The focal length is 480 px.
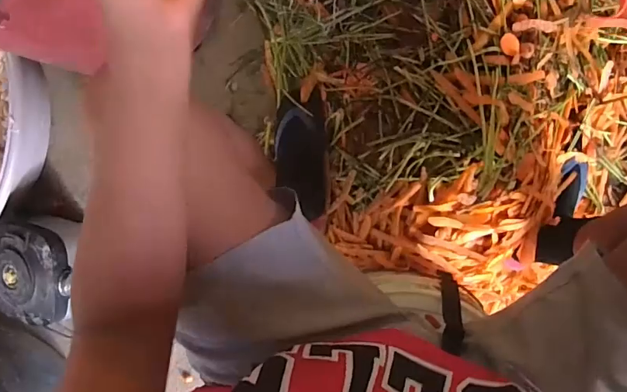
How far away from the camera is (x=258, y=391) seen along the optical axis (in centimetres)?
27.6

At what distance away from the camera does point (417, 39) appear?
66.6 cm

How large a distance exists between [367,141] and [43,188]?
2.406ft

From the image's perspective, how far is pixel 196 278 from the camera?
410mm

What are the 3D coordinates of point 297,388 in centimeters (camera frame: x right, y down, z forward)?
(-0.9, 12.2, 28.4)

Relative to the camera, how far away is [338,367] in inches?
12.51

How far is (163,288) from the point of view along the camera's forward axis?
1.073ft

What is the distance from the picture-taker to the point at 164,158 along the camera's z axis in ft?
1.054

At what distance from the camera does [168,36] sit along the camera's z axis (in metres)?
0.298

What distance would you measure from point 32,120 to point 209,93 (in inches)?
14.96

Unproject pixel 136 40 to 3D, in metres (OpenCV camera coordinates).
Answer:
(-0.118, -0.100, 0.291)

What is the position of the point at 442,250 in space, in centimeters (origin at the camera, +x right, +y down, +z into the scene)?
(19.0, 8.4, 69.4)

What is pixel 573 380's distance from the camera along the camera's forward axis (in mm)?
362

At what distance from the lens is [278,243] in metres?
0.448
